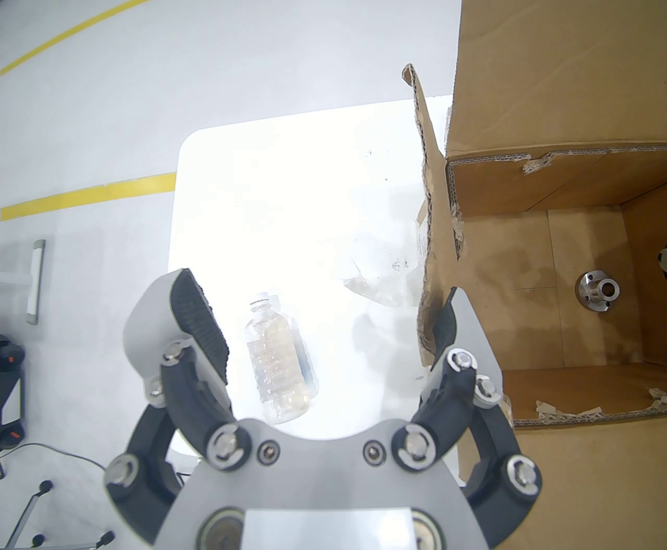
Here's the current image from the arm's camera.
What's the depth of the small metal flange seen at (597, 292) in this frame (inches)? -> 12.0 in
Which is closer to where the photo was taken from, point (485, 500) or point (303, 135)? -> point (485, 500)
Nearer to camera: point (257, 41), or point (496, 74)? -> point (496, 74)
What is the distance between the camera and point (93, 179) (inches)? -> 51.9 in
I'm trying to figure out if point (343, 397) or point (149, 74) is closer to the camera. Which? -> point (343, 397)
Please compute the straight-line distance between point (496, 74) and the small metal flange seen at (597, 292). (in inches) -> 12.5 in
